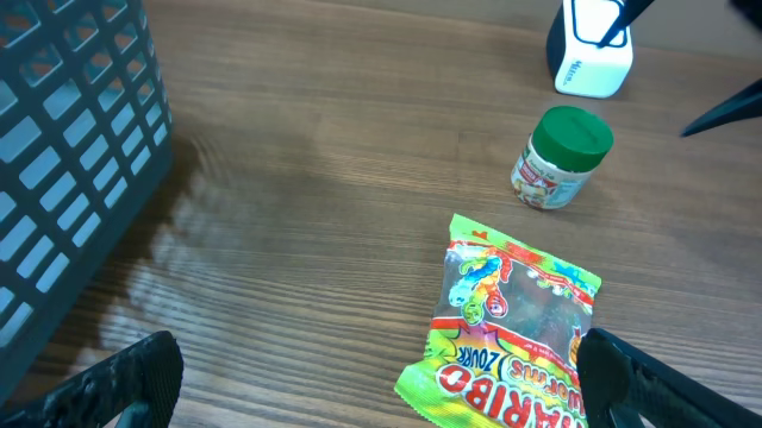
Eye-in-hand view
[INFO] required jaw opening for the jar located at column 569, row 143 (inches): 2.6
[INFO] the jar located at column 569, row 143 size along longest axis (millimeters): 103
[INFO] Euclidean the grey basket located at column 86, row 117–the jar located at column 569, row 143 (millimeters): 370
